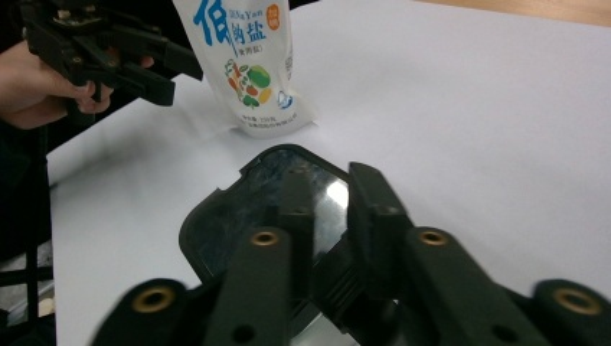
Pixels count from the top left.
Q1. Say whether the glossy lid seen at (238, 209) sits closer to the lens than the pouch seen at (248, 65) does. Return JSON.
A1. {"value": true}

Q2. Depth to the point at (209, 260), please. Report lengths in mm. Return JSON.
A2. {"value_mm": 114}

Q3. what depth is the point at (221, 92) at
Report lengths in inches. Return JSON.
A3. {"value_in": 11.1}

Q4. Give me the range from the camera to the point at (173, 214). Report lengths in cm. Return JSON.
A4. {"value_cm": 27.6}

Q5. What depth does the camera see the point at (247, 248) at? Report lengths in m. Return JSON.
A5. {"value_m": 0.069}

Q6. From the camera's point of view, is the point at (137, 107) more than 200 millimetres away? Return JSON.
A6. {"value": true}

